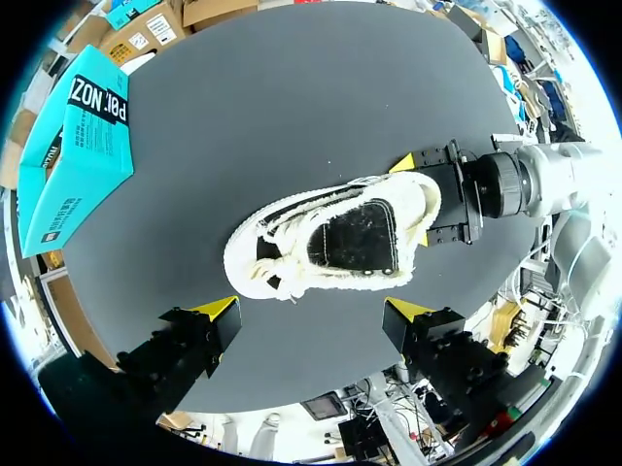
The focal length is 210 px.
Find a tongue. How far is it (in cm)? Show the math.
Pixel: (357, 240)
Endpoints: (312, 235), (395, 235)
Span in pixels = 395 - 312 = 83 px
True span ~ 6.6 cm
Depth = focal length * true span / span in pixels = 210 * 6.6 / 83 = 16.7 cm
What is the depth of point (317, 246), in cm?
16.6
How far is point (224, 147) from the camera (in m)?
0.224
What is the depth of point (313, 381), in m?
0.275
